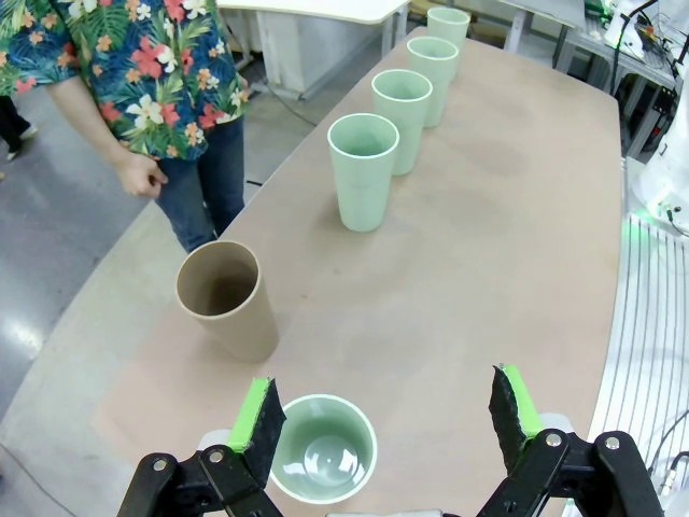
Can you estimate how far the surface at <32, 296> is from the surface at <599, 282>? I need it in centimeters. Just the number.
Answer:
225.0
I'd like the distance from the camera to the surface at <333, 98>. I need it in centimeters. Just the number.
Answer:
222.7
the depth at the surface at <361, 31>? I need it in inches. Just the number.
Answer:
94.1
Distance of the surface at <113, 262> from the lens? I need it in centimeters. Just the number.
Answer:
163.8
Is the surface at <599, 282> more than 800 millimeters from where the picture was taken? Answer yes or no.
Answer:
no
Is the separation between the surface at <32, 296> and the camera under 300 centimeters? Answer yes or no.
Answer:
yes
